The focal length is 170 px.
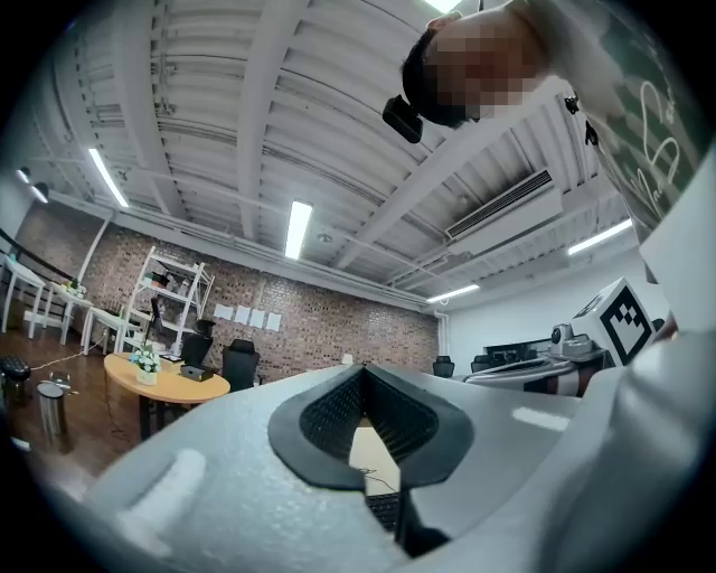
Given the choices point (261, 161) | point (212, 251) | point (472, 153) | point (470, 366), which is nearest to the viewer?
point (472, 153)

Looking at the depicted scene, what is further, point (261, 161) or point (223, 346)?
point (223, 346)

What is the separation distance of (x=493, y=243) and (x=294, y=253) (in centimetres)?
270.7

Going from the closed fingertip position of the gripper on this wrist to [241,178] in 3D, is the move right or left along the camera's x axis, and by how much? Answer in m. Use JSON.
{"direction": "left", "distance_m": 1.236}

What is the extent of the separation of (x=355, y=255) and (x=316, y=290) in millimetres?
1113

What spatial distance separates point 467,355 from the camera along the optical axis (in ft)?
11.710

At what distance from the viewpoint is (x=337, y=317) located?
10.609 ft

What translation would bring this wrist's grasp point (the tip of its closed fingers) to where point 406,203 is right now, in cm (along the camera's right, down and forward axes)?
(49.1, -86.7, 151.2)

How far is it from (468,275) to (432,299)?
107.6 cm

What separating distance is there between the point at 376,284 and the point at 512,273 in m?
2.965

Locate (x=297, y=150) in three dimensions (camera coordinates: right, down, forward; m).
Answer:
(-0.627, -1.334, 1.403)

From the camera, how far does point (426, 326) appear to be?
14.113 ft

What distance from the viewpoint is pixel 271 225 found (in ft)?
8.252

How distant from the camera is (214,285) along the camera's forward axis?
232.8 centimetres

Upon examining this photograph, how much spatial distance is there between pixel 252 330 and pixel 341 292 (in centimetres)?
182.1

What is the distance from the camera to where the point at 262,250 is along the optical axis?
2.518m

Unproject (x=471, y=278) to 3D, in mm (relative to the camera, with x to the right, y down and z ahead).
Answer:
(2661, -73, 3532)

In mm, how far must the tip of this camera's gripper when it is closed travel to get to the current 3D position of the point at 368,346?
3485

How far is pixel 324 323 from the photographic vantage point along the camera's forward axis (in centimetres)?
307.7

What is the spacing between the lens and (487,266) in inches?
118.06

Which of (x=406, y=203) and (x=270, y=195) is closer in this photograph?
(x=406, y=203)

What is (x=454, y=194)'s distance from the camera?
1678 millimetres

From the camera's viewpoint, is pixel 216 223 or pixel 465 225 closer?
pixel 465 225

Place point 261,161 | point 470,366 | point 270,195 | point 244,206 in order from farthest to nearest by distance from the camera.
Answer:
1. point 470,366
2. point 270,195
3. point 244,206
4. point 261,161

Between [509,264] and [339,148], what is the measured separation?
147.20 inches

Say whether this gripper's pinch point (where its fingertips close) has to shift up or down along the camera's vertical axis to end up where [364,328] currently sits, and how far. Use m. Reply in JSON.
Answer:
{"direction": "down", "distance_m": 0.933}

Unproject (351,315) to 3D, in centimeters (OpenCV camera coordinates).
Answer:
(-13.8, 69.3, 339.4)
